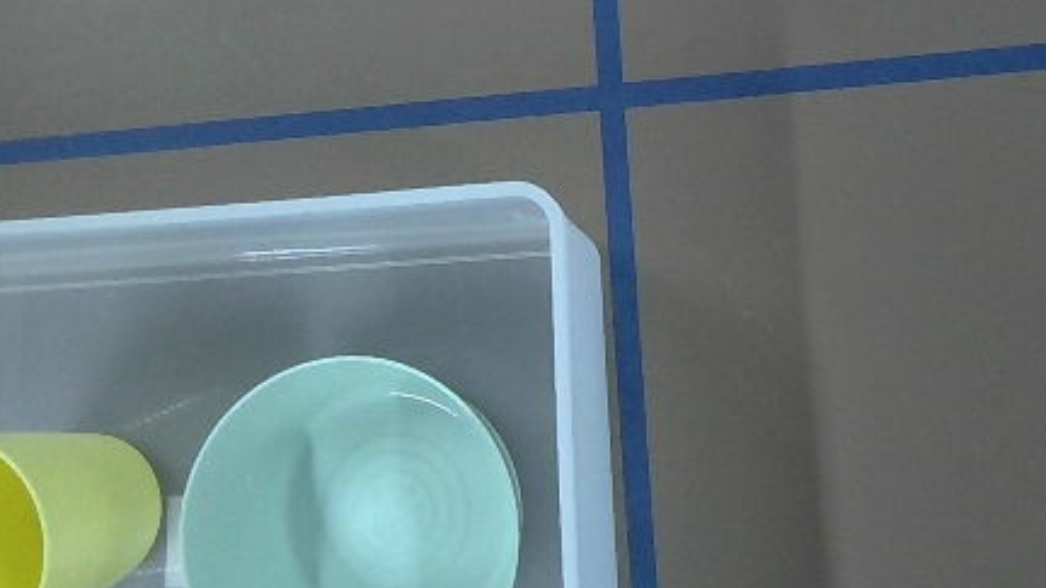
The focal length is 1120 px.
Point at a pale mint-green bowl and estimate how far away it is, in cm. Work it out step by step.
Position in the image: (349, 519)
Edges: (182, 539), (516, 539)
Span in pixels = 516 - 182 = 334 px
True span ≈ 11.7 cm
Distance = focal length × true span / span in pixels = 1120 × 11.7 / 334 = 39.2 cm
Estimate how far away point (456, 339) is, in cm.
43.4
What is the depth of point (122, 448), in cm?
43.4
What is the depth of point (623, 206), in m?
0.433
